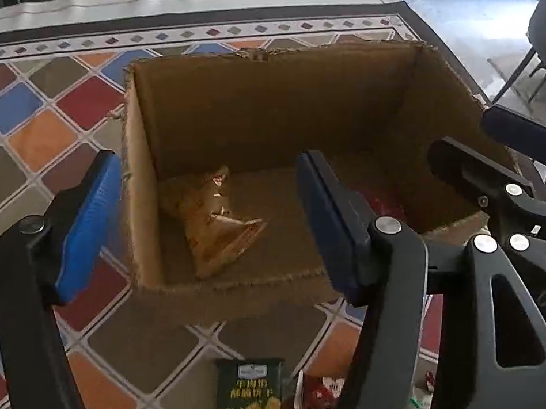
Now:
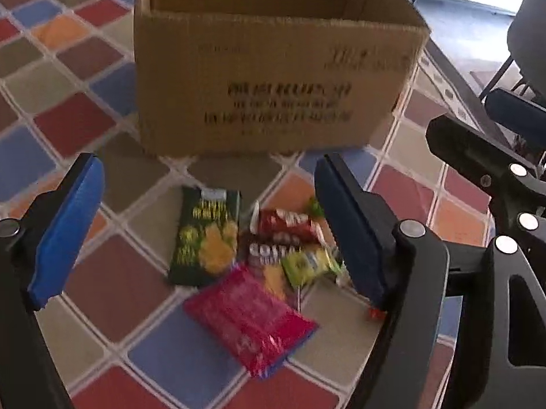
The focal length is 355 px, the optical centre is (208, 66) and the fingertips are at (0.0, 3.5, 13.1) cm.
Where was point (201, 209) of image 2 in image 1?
[239, 389]
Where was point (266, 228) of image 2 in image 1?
[312, 405]
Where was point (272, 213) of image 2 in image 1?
[317, 384]
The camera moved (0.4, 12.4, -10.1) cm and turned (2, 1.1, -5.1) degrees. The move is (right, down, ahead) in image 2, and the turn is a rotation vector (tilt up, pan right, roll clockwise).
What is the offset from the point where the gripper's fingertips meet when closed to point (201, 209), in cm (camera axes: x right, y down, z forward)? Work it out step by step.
In image 1: (239, 389)
Lens distortion: too large to triangulate
Depth by eye ≈ 26.6 cm
Right of the camera ≈ -0.6 cm
Down from the camera ≈ 11.4 cm
Offset = (right, down, depth) - fingertips = (-0.6, 11.4, 26.6) - (0.0, 3.5, 13.1) = (-0.6, 7.9, 13.5) cm
Between the fingers? no
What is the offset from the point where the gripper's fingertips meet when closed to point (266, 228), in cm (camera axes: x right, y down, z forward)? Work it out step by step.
In image 1: (312, 405)
Lens distortion: too large to triangulate
Depth by eye ≈ 24.9 cm
Right of the camera ≈ 4.4 cm
Down from the camera ≈ 12.4 cm
Offset = (right, down, depth) - fingertips = (4.4, 12.4, 24.9) - (0.0, 3.5, 13.1) = (4.4, 8.9, 11.8) cm
Between the fingers? no
